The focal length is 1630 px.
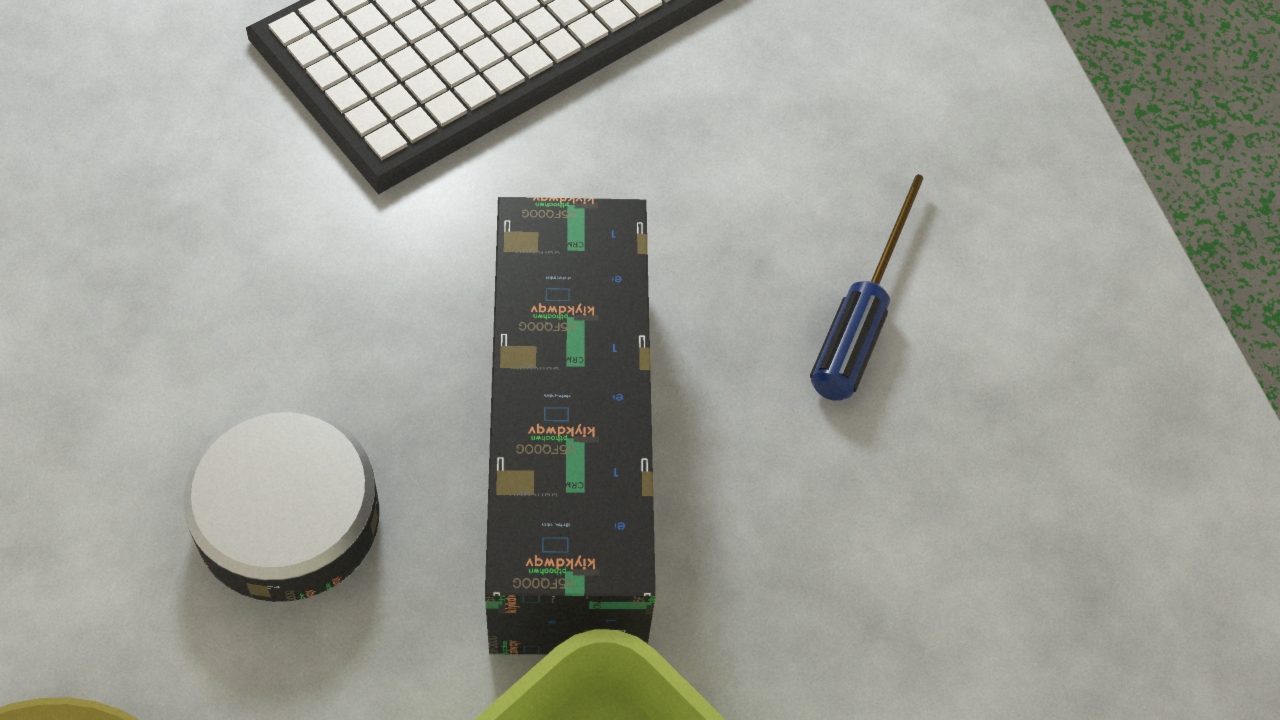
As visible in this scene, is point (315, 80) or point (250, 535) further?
point (315, 80)

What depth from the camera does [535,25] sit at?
2.957 feet

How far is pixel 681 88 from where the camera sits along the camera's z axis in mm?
906

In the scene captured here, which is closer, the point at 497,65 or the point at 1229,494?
the point at 1229,494

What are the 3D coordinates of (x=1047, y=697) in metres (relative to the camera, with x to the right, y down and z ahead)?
(0.185, 0.153, 0.739)

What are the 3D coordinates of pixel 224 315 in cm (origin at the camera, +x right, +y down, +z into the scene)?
(-20.8, -2.2, 81.7)

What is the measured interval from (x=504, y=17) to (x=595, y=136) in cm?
8.7

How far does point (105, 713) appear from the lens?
686 millimetres

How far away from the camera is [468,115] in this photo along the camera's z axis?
2.858ft

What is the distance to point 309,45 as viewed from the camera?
2.905 feet

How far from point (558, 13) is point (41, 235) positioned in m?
0.30

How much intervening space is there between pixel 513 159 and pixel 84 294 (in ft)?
0.76

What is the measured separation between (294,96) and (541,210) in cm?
19.8

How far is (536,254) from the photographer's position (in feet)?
2.49

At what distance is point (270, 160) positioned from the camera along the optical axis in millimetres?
866

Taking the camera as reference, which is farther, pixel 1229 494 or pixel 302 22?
pixel 302 22

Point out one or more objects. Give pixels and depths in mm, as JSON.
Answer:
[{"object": "box", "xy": [569, 425], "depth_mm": 715}]

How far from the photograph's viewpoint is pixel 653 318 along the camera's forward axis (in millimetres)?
830
